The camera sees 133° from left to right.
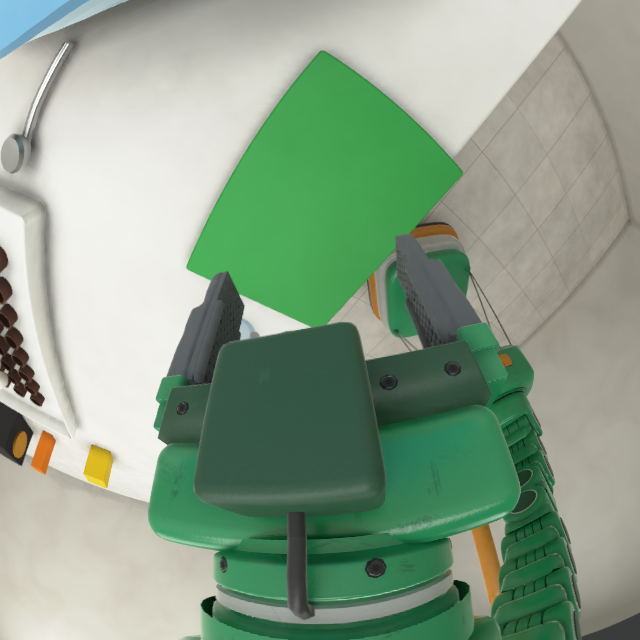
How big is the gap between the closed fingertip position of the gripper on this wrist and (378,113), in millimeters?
186

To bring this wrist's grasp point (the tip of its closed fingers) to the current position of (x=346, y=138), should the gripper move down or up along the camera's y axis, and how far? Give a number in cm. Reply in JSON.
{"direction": "up", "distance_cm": 14.6}

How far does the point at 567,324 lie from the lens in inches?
62.70

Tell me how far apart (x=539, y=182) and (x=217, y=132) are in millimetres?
1632

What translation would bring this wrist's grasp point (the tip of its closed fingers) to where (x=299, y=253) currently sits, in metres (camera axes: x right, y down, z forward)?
(-0.020, -0.047, 0.147)

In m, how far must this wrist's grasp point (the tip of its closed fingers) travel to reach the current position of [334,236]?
0.15

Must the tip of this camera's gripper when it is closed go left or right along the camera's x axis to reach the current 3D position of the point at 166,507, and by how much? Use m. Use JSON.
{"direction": "left", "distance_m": 0.036}

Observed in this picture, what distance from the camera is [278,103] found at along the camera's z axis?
19.6 centimetres

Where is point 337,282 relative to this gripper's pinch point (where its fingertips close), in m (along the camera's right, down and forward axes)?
(0.025, -0.018, 0.179)

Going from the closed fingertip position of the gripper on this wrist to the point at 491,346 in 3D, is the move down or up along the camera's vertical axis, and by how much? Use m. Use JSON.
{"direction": "down", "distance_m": 0.036}

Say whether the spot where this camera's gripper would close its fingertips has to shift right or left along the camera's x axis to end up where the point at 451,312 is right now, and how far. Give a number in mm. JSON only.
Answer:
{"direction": "right", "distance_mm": 51}

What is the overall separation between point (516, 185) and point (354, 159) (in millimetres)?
1386

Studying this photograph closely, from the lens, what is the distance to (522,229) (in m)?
1.23

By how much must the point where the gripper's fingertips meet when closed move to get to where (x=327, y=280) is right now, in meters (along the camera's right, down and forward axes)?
(0.012, -0.020, 0.175)

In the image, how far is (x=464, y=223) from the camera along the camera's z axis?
120.2 cm

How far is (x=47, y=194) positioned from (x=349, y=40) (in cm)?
39.1

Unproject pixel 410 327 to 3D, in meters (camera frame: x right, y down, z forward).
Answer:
(0.411, 0.034, 1.211)

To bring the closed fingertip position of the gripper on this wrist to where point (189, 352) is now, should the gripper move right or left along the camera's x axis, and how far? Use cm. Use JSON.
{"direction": "left", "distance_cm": 5.1}

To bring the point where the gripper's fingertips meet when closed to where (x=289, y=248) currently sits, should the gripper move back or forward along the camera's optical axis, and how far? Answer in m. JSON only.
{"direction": "forward", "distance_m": 0.142}

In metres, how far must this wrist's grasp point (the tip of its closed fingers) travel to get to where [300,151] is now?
0.15
